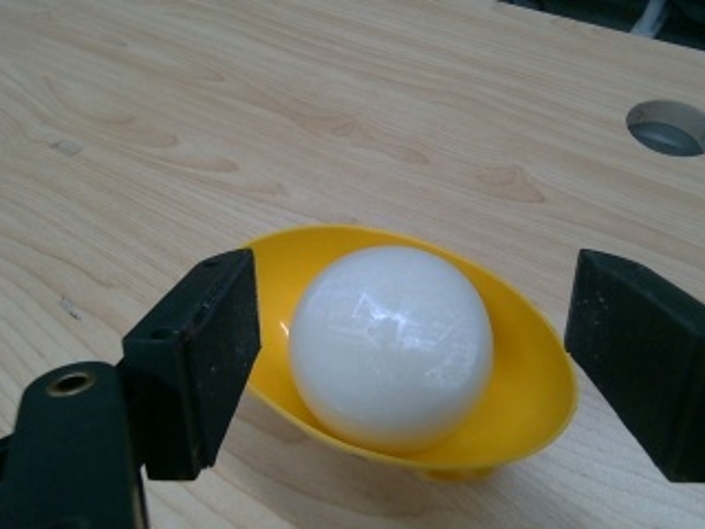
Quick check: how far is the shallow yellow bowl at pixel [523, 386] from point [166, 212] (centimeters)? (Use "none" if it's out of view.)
20.8 cm
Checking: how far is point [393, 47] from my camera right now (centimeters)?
34.1 cm
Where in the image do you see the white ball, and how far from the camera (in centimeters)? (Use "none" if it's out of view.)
[393, 342], 14.2 cm
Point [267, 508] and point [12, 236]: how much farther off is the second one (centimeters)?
9.1 cm
